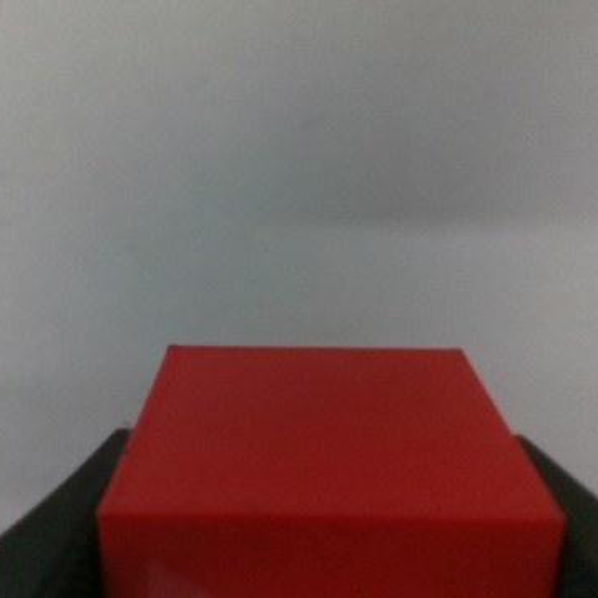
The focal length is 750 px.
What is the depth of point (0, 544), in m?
0.08
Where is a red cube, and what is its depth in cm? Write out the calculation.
Location: (324, 479)
Endpoints: (115, 471), (535, 471)
Size in pixels = 535 - 115 = 420 px
True size: about 5.5 cm
Distance from the camera = focal length * true size / size in pixels = 750 * 5.5 / 420 = 9.8 cm
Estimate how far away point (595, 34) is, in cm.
17.6
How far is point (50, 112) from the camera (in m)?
0.19
